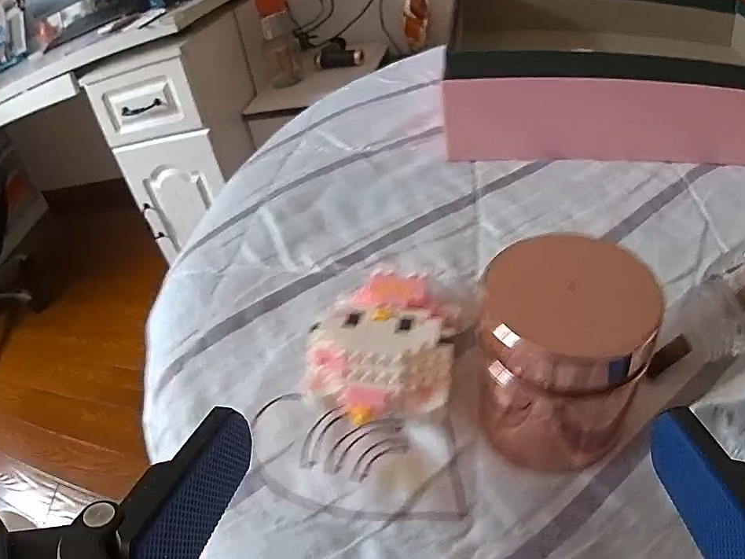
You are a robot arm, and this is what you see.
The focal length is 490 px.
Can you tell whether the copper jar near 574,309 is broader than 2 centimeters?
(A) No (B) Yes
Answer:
B
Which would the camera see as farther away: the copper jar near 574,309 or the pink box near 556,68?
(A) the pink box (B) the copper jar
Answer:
A
